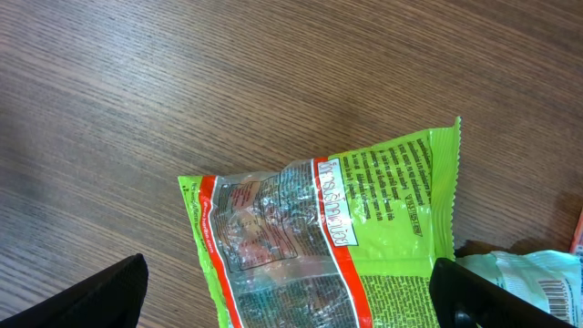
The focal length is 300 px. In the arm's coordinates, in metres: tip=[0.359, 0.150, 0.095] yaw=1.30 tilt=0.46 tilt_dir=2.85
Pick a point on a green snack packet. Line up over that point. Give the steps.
Green snack packet: at (337, 238)
Where the gripper would land: (287, 232)
Error right in the image ~ 0.024 m
Error up in the image ~ -0.002 m
Image right, in the arm's axes = (cos(yaw), sin(yaw)) = (cos(1.30), sin(1.30)) = (0.267, 0.964)
Image up, in the arm's axes = (-sin(yaw), cos(yaw)) = (-0.964, 0.267)
Move = error right * image right + error up * image up = 0.024 * (0.267, 0.964) + (-0.002) * (-0.964, 0.267) = (0.008, 0.023) m
Goal = tip + move = (0.359, 0.150) + (0.008, 0.023) = (0.367, 0.173) m
Distance to move = sqrt(0.008**2 + 0.023**2) = 0.024 m
Lined up to begin with (within 0.02 m)? 0.024 >= 0.02, so no
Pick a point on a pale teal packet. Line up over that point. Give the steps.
Pale teal packet: at (537, 282)
Where the gripper would land: (287, 232)
Error right in the image ~ 0.149 m
Error up in the image ~ -0.034 m
Image right, in the arm's axes = (cos(yaw), sin(yaw)) = (cos(1.30), sin(1.30)) = (0.267, 0.964)
Image up, in the arm's axes = (-sin(yaw), cos(yaw)) = (-0.964, 0.267)
Move = error right * image right + error up * image up = 0.149 * (0.267, 0.964) + (-0.034) * (-0.964, 0.267) = (0.073, 0.135) m
Goal = tip + move = (0.359, 0.150) + (0.073, 0.135) = (0.432, 0.285) m
Distance to move = sqrt(0.073**2 + 0.135**2) = 0.153 m
Lined up to begin with (within 0.02 m)? 0.153 >= 0.02, so no
